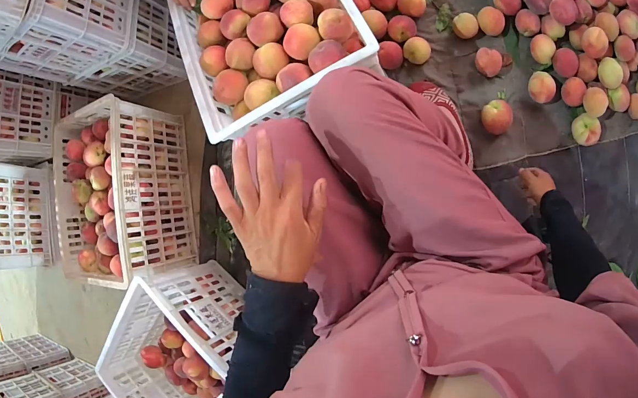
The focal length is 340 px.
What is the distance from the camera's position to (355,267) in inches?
17.18

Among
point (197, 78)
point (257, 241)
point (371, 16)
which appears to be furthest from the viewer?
point (371, 16)

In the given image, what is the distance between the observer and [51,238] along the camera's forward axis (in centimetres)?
80.7

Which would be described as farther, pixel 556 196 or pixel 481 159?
pixel 481 159

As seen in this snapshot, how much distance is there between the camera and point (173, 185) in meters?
0.914

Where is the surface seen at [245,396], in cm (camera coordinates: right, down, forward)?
(-8.3, 24.7, 35.5)

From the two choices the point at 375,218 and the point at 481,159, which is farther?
the point at 481,159

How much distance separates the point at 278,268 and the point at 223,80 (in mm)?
427

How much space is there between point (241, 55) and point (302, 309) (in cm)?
47.7

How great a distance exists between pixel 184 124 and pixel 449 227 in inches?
34.74

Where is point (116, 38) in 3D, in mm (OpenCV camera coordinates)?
(-508, -396, 659)

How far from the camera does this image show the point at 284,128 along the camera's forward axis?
1.315 feet

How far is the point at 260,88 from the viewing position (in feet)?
1.946

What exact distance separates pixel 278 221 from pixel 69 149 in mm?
868

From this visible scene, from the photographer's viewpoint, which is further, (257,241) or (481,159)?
(481,159)

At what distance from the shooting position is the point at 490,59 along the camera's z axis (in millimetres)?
631

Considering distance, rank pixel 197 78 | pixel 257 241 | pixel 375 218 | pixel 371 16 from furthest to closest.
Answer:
pixel 371 16 → pixel 197 78 → pixel 375 218 → pixel 257 241

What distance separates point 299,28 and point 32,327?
2.271 m

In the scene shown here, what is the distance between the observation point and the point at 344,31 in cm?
55.5

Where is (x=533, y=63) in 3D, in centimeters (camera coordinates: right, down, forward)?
(53.1, -30.3, 64.1)

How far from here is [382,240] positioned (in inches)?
18.29

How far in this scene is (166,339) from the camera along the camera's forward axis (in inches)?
34.58

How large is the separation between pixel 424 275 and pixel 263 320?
0.185 meters
